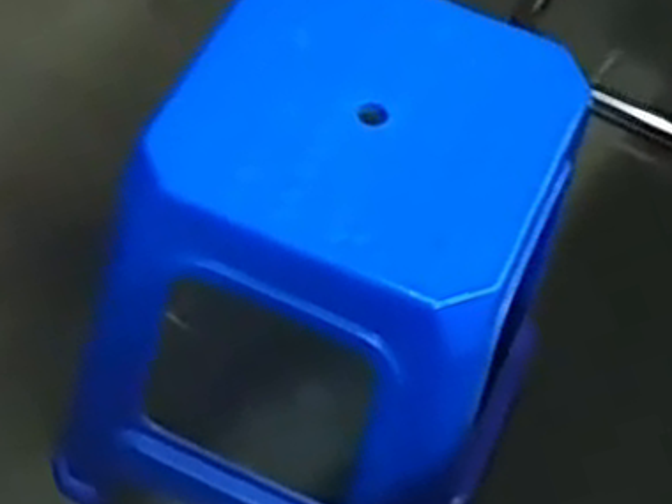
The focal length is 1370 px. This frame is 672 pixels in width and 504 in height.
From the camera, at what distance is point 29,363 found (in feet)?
4.291

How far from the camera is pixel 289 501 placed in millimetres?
1182

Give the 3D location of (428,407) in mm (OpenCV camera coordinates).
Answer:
(66, 112, 993)

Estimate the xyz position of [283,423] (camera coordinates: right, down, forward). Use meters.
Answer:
(-0.053, 0.174, 1.391)

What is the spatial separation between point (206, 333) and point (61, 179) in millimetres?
219

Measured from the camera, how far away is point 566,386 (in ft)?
5.530

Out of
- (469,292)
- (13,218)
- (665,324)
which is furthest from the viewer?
(665,324)

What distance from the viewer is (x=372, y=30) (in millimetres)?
1069

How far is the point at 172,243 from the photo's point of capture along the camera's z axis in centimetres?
99.4

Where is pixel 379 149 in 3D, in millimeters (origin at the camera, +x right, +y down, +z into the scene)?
(31, -75, 1013)

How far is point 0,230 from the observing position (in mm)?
1392

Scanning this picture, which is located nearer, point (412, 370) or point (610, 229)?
point (412, 370)

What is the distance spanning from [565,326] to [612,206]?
0.158 m

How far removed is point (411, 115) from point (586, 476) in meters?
0.760

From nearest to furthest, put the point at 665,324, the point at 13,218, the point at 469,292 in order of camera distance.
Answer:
the point at 469,292, the point at 13,218, the point at 665,324

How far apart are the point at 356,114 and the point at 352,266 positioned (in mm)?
135

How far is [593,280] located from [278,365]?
478 mm

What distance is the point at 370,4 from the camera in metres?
1.085

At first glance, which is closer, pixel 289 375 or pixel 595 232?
pixel 289 375

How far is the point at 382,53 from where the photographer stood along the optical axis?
105.9 cm

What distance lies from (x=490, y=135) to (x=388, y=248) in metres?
0.139

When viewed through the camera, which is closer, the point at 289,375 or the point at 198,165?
the point at 198,165

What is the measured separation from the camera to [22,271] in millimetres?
1350
